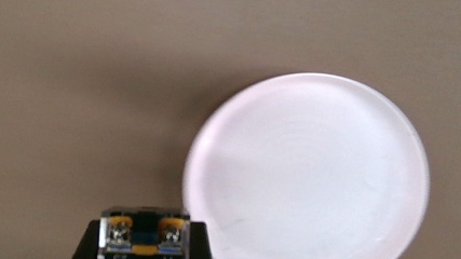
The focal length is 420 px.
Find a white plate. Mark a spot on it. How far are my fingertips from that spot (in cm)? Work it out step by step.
Where the fingertips would meet: pixel (150, 247), depth ~ 16.4 cm
White plate: pixel (308, 174), depth ~ 33.9 cm
Ahead = object depth - fingertip depth = 33.9 - 16.4 = 17.5 cm
Right of the fingertips ~ 11.7 cm
Down from the fingertips ~ 0.4 cm
Straight-line distance = sqrt(ahead**2 + right**2 + down**2) = sqrt(17.5**2 + 11.7**2 + 0.4**2) = 21.1 cm
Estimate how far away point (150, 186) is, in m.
0.354
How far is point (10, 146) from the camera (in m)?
0.357
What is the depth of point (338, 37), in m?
0.323
